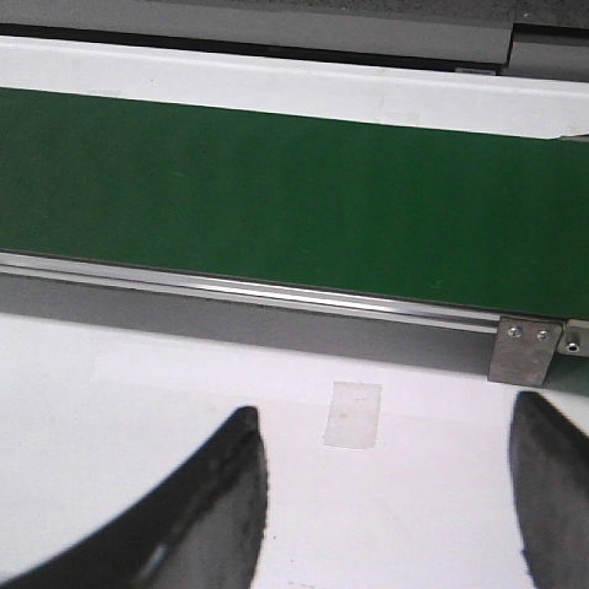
(1) Along the gripper's forward direction, how far do the fingertips have left to the metal bracket near (527,340)? Use a full sentence.
Solution: The gripper's remaining advance to be level with the metal bracket near (527,340) is 208 mm.
(2) how much do we shift the wrist sideways to center the fingers on the metal bracket near (527,340)
Use a full sentence.
Solution: The sideways correction needed to align the end effector with the metal bracket near (527,340) is 78 mm to the right.
